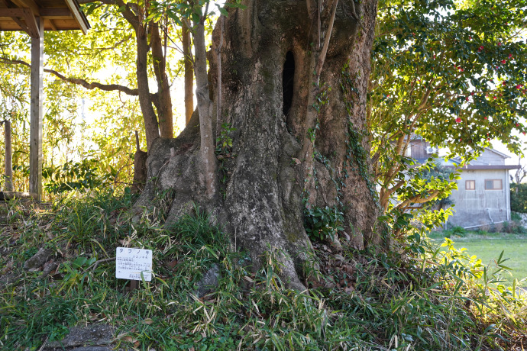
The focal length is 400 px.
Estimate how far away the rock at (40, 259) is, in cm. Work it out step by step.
Opposite edges: (26, 269), (50, 248)
True span ≈ 29.8 cm
Span in the image = √((50 − 26)² + (269 − 248)²) = 32 px
Distance from the camera = focal length × true span / span in the image = 400 × 29.8 / 32 = 372.5 cm
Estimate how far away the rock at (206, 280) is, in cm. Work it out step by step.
Opposite edges: (219, 269), (197, 295)
True span ≈ 29.1 cm
Span in the image = √((219 − 197)² + (295 − 269)²) = 34 px
Distance from the camera = focal length × true span / span in the image = 400 × 29.1 / 34 = 342.4 cm
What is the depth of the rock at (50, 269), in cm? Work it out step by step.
Opposite edges: (40, 276), (59, 263)
True span ≈ 20.9 cm
Span in the image = √((59 − 40)² + (276 − 263)²) = 23 px
Distance from the camera = focal length × true span / span in the image = 400 × 20.9 / 23 = 363.5 cm
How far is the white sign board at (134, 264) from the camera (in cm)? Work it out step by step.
Opposite edges: (115, 264), (152, 264)
True span ≈ 29.6 cm
Span in the image = 152 − 115 = 37 px
Distance from the camera = focal length × true span / span in the image = 400 × 29.6 / 37 = 320.0 cm
